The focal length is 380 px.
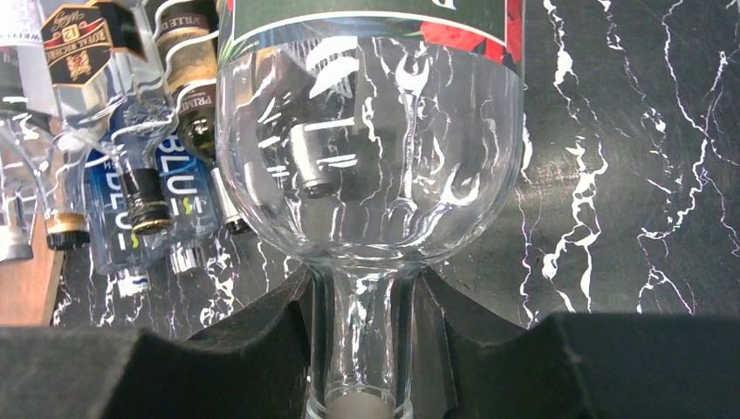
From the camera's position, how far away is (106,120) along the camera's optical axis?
283 mm

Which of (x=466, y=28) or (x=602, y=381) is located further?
(x=466, y=28)

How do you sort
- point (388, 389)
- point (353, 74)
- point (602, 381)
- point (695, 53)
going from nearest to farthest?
point (602, 381) < point (353, 74) < point (388, 389) < point (695, 53)

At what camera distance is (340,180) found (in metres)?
0.086

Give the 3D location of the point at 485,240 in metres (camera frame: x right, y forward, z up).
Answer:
(0.100, 0.329, -0.023)

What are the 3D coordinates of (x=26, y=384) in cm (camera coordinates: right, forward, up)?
(-2.8, 3.1, -1.4)

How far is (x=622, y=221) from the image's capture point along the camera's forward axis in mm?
289

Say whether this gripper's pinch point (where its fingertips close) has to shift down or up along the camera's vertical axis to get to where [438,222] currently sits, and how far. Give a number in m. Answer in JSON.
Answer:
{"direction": "up", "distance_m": 0.017}

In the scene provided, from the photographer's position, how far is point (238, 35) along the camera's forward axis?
9.1 centimetres

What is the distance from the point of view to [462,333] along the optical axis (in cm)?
7.1

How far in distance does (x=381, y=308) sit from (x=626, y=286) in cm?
26.8

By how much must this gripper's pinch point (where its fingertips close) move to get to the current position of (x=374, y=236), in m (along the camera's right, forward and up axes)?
(0.003, -0.059, 0.013)

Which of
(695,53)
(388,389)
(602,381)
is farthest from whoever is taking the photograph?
(695,53)

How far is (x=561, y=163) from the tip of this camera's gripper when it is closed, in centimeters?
22.9

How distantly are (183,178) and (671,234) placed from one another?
17.72 inches

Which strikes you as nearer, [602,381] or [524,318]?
[602,381]

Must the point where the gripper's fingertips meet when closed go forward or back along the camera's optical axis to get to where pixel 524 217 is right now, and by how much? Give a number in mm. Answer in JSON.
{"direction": "forward", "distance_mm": 168}

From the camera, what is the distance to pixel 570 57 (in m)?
0.303

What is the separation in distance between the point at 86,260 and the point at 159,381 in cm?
66.2

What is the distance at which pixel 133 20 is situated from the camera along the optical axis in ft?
1.023

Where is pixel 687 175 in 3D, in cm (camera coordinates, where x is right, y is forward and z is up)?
(23.1, 27.3, 2.7)

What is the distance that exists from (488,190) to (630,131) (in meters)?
0.259

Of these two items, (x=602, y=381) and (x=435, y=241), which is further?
(x=435, y=241)

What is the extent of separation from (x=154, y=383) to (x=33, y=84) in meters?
0.415

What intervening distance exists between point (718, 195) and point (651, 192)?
39 mm

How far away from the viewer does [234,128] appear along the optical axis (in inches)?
3.71

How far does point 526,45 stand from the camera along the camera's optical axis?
31.7 cm
